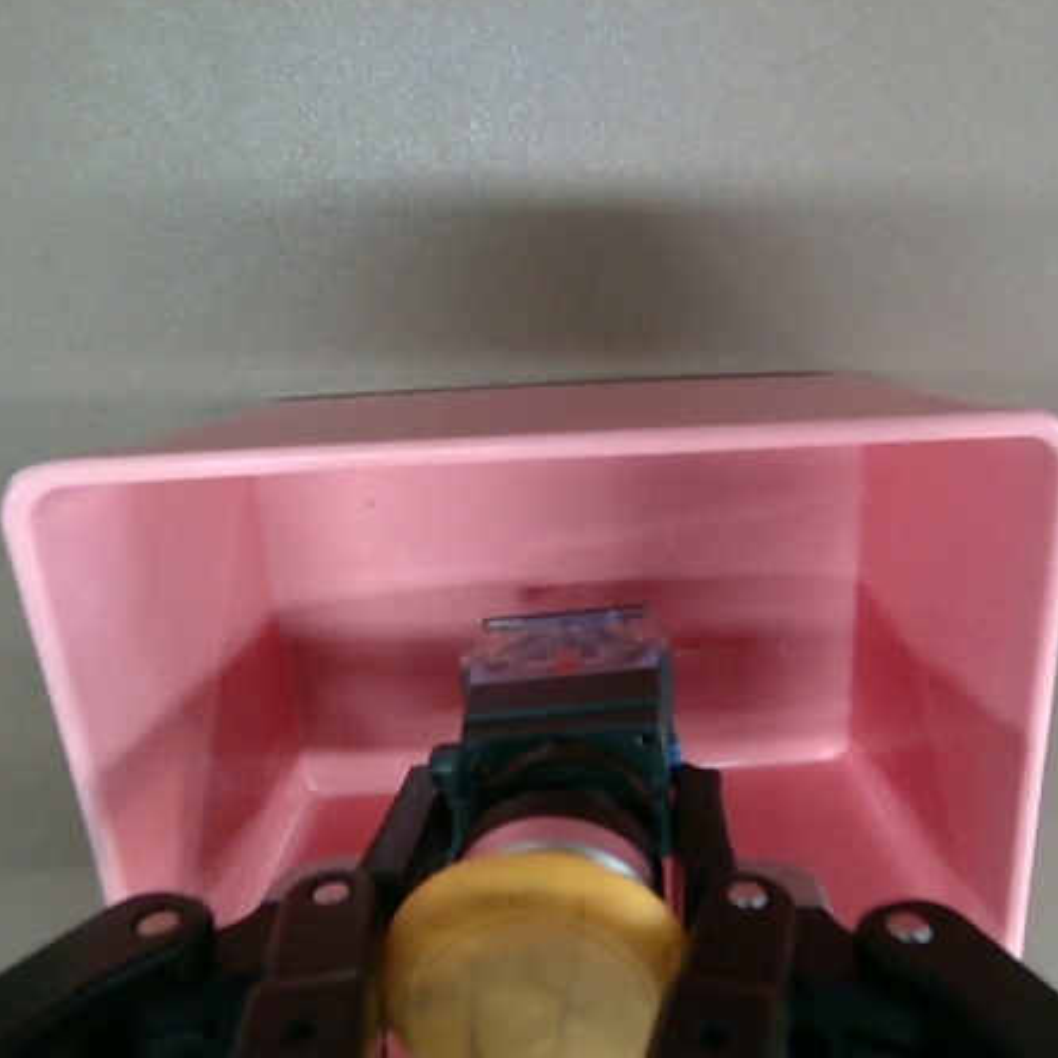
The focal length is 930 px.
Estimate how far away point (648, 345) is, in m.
0.192
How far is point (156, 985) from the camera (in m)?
0.102
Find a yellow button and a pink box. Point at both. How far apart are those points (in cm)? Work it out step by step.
Yellow button: pixel (519, 956), depth: about 10.3 cm
Pink box: pixel (259, 591), depth: about 19.0 cm
Offset across the image: about 7.1 cm
Depth offset = 19.0 - 10.3 = 8.7 cm
Distance = sqrt(offset across the image^2 + depth offset^2) = sqrt(7.1^2 + 8.7^2) = 11.2 cm
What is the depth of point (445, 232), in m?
0.182
